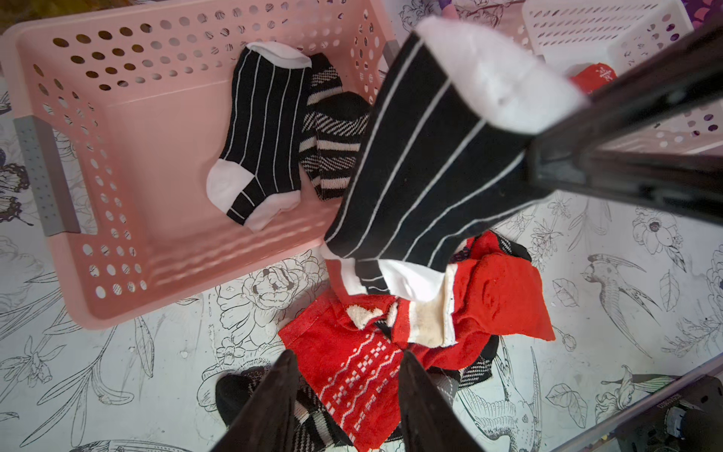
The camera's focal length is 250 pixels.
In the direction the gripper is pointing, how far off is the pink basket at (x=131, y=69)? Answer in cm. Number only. 20.6
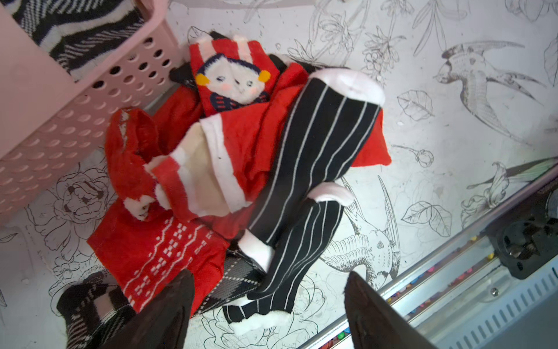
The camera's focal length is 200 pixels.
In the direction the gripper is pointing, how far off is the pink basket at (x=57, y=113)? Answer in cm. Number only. 6.3
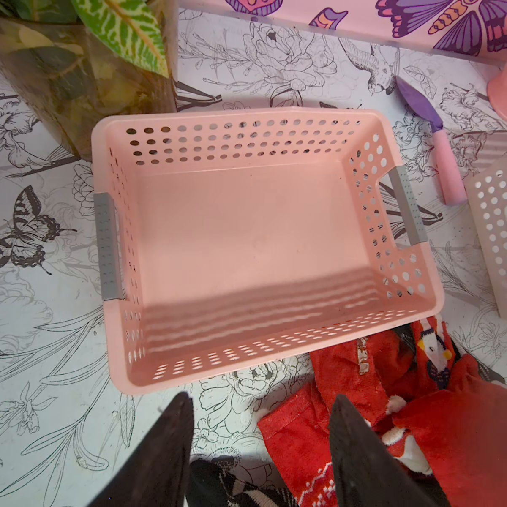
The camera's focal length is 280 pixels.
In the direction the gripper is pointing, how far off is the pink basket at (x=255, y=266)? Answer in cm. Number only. 21.3
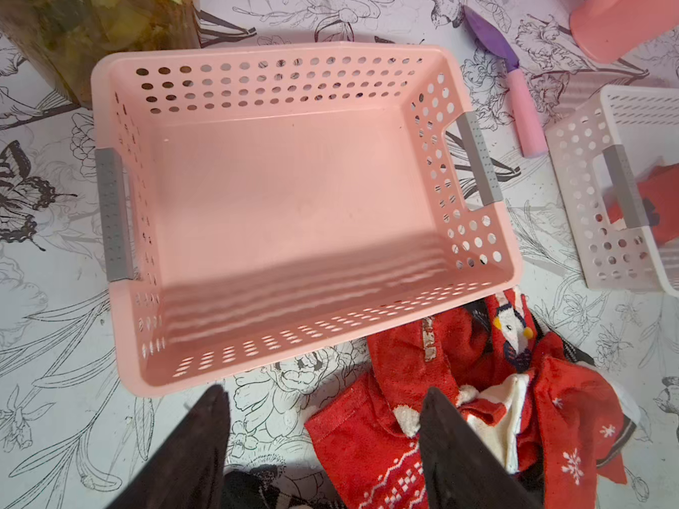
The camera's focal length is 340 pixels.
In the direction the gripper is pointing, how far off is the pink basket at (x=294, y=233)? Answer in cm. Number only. 21.0
